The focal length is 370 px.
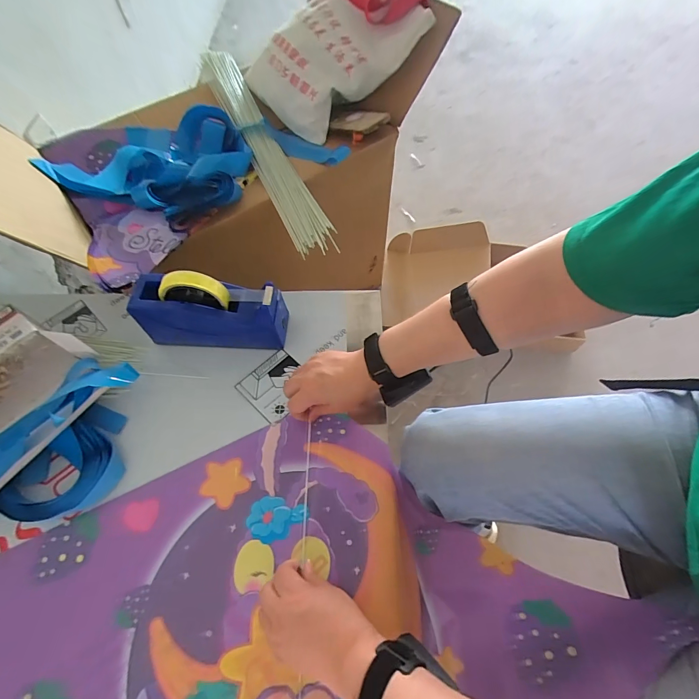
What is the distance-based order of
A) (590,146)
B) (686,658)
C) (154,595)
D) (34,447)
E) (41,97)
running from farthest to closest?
(590,146) > (41,97) > (34,447) > (154,595) > (686,658)

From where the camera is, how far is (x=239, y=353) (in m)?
0.57

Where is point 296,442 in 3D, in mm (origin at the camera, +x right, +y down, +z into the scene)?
(-72, 127, 501)

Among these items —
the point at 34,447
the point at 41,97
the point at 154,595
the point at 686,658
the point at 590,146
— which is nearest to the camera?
the point at 686,658

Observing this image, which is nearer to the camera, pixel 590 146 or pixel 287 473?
pixel 287 473

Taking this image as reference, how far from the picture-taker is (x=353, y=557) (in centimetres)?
43.6

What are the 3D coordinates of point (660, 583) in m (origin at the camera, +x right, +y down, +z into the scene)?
(0.366, 0.276, 0.431)

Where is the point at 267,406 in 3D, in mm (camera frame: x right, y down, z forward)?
(-117, 82, 524)

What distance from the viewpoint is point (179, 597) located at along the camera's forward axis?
416mm

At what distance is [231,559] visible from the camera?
1.428 ft

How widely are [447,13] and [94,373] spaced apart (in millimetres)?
804

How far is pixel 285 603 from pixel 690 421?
0.46 metres

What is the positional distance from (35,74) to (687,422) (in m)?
1.81

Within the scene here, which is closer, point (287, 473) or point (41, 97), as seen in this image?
point (287, 473)

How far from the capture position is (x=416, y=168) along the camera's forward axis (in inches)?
54.94

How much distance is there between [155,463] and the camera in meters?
0.49

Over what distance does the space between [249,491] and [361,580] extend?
0.564 ft

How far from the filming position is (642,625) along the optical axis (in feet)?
1.24

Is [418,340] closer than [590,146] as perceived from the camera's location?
Yes

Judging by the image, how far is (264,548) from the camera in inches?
17.30

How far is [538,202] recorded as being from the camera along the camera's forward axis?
1349mm

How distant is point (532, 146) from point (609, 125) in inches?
12.40

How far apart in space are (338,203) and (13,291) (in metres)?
0.78
